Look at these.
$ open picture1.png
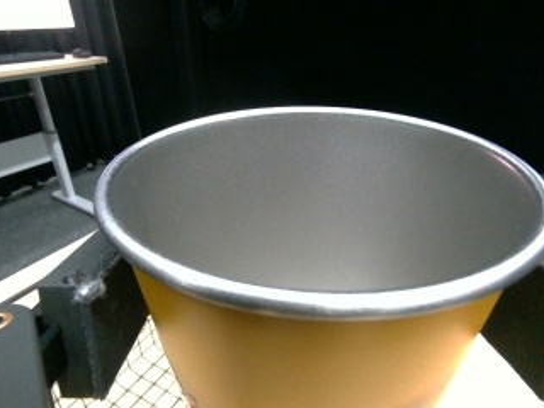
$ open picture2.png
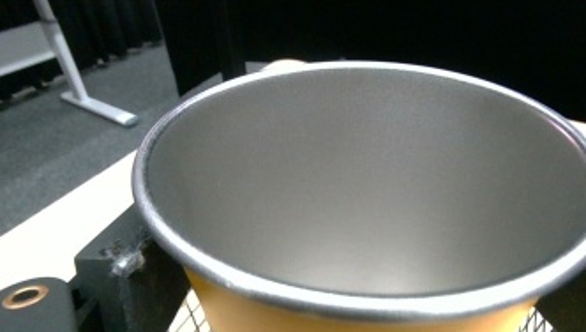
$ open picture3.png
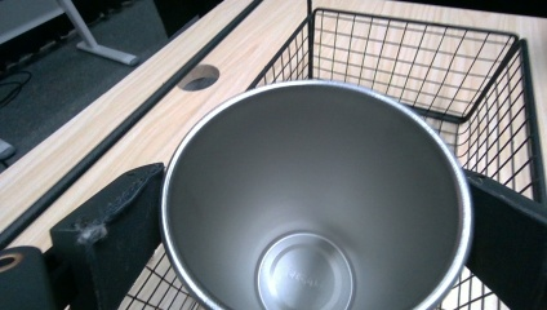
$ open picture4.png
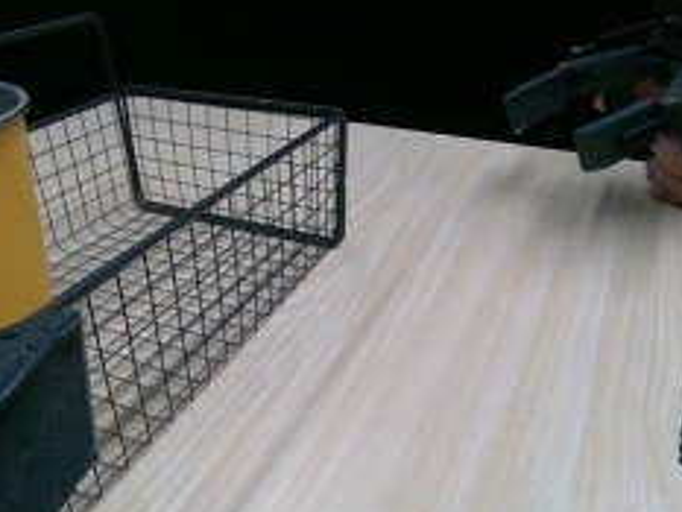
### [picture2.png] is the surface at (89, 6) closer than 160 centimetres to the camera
nope

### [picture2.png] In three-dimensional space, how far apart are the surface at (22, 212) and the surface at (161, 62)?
~120.6 centimetres

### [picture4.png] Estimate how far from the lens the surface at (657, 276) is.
~33.7 centimetres

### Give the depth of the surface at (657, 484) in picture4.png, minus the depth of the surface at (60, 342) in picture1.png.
15.1 centimetres

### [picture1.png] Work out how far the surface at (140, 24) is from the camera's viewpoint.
~131.6 centimetres

